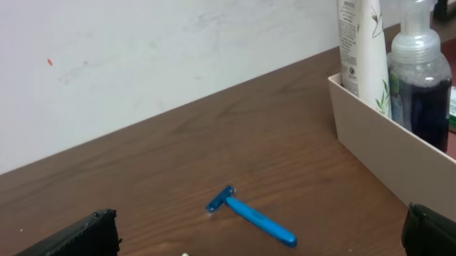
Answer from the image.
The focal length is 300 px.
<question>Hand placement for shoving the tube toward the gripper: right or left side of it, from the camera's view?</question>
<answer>right</answer>
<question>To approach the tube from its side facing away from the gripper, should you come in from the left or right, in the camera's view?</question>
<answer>right</answer>
